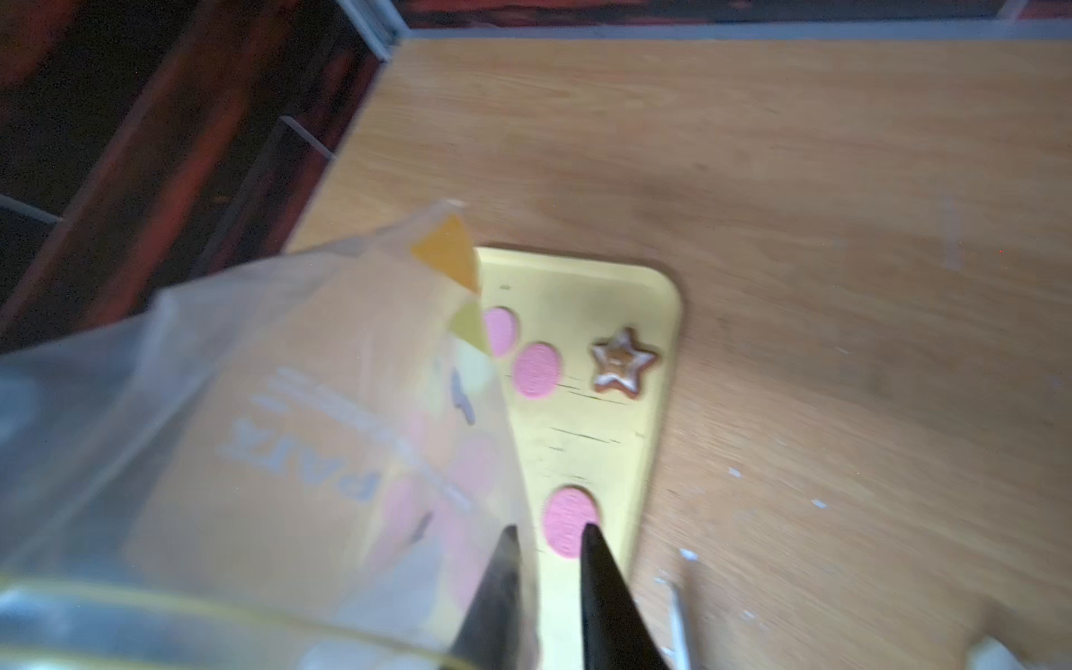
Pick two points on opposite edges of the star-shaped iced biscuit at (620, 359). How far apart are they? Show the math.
Actual span ≈ 4.7 cm
Opposite edges: (603, 391), (635, 334)
Span in the image = √((635 − 603)² + (391 − 334)²) = 65 px
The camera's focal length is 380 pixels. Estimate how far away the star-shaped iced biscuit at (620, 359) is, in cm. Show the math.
Distance = focal length × actual span / span in the image = 380 × 4.7 / 65 = 27.5 cm
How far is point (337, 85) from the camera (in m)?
0.540
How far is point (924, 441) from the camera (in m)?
0.214
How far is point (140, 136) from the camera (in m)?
0.400
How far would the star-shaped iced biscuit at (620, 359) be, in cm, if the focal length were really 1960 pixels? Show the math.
Distance = focal length × actual span / span in the image = 1960 × 4.7 / 65 = 141.7 cm
